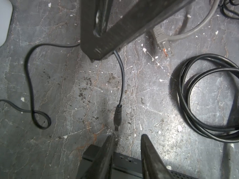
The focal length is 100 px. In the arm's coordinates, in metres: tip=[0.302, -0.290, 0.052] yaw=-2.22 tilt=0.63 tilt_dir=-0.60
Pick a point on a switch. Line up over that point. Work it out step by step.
Switch: pixel (127, 161)
Spot straight below the gripper: (127, 130)
Offset right in the image ≈ -0.001 m
Offset up in the image ≈ -0.031 m
Image right, in the arm's axes = (cos(yaw), sin(yaw)) = (cos(-2.22), sin(-2.22)) = (-0.605, -0.797)
Image up, in the arm's axes = (-sin(yaw), cos(yaw)) = (0.797, -0.605)
Move = offset right × image right + offset up × image up = -0.001 × (-0.605, -0.797) + (-0.031) × (0.797, -0.605) = (-0.024, 0.020) m
New position = tip + move = (0.302, -0.290) + (-0.024, 0.020) = (0.278, -0.270) m
Distance to move = √((-0.024)² + 0.020²) = 0.031 m
Lined up to begin with (within 0.02 m)? 0.031 ≥ 0.02, so no
